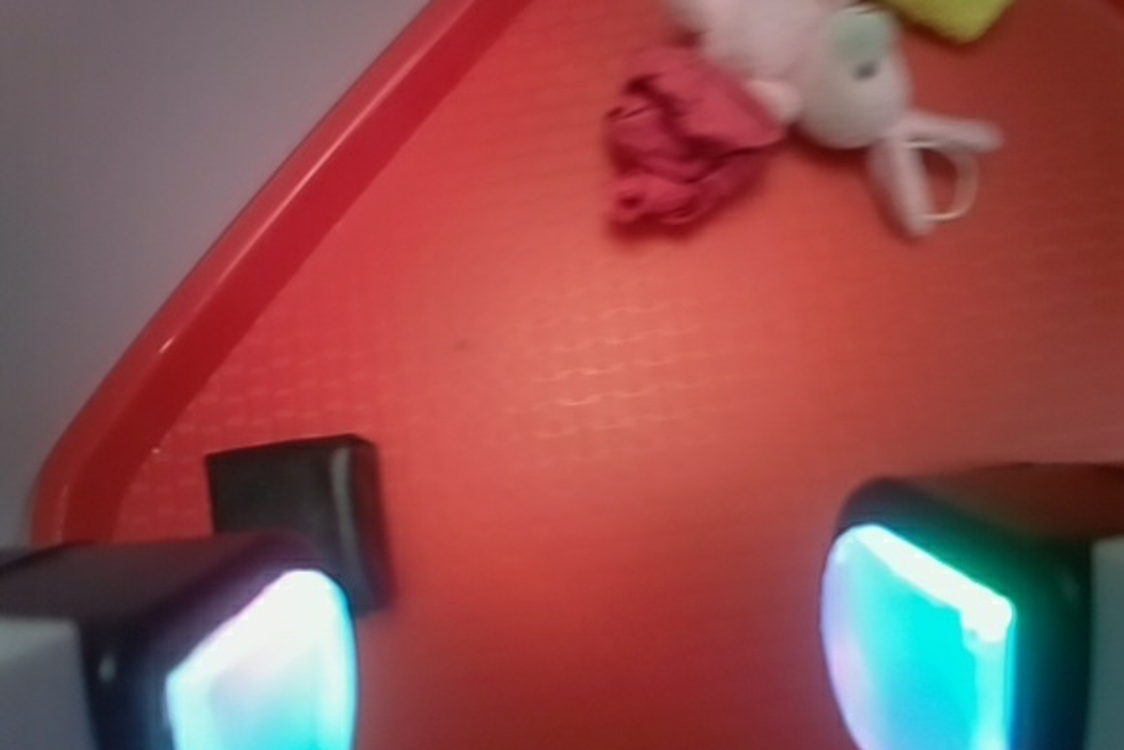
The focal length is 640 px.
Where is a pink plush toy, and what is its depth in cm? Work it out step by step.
Position in the image: (816, 55)
Edges: (783, 123), (884, 12)
Size in the image = √((884 − 783)² + (123 − 12)²) = 150 px
Physical size ≈ 3.9 cm
Depth = focal length × physical size / size in the image = 640 × 3.9 / 150 = 16.6 cm
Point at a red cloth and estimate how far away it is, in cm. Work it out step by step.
Position in the image: (690, 138)
Edges: (642, 217), (723, 72)
Size in the image = √((723 − 642)² + (217 − 72)²) = 166 px
Physical size ≈ 4.4 cm
Depth = focal length × physical size / size in the image = 640 × 4.4 / 166 = 17.0 cm
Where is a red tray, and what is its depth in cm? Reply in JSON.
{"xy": [626, 429], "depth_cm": 18.4}
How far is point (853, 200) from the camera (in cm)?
19.7
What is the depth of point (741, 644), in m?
0.17
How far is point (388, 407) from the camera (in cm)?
18.6
